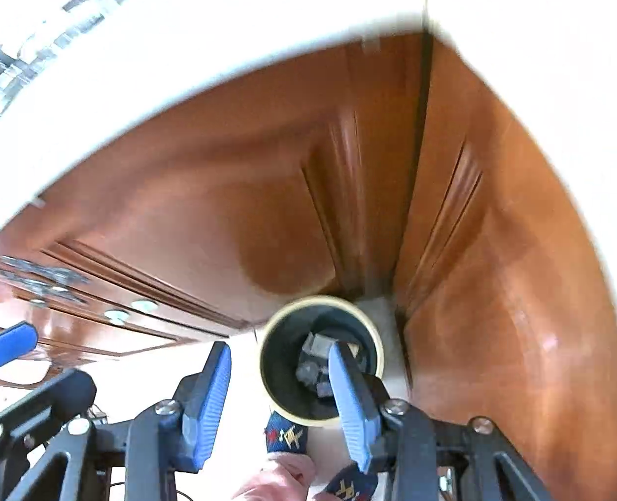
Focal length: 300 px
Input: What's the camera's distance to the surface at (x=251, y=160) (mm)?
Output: approximately 192 mm
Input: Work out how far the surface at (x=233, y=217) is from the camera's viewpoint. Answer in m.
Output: approximately 0.256 m
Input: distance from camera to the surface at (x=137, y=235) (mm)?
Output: approximately 234 mm
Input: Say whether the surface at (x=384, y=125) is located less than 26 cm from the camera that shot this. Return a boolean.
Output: true
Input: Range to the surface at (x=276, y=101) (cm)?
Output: approximately 14.6 cm
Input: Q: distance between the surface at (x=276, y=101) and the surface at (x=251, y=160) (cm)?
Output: approximately 5.5 cm
